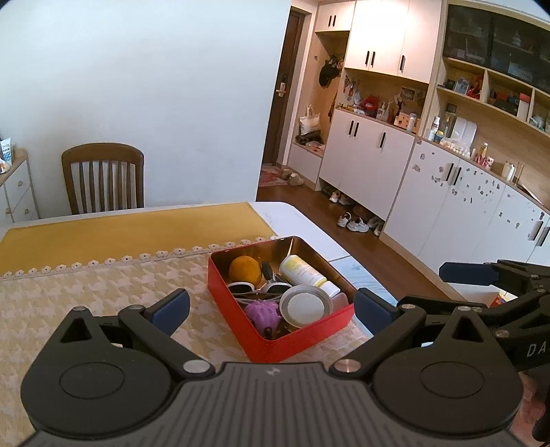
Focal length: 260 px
Prompt: Depth ordering question: the point at (259, 285) in front of the point at (462, 75) relative to the camera?
Response: Yes.

Prompt: Depth of the point at (465, 170) from the viewer in m? Leave out the unit.
Response: 1.40

Prompt: Tell me how far into the scene the point at (174, 191) sits, measured from the camera. Use m. Leave out the unit.
Response: 1.27

Prompt: Need to know the nearer one: the point at (304, 283) or the point at (144, 236).
Response: point at (304, 283)

Prompt: How far from the camera would you say the point at (303, 181) is in m? Leave out the unit.
Response: 2.96

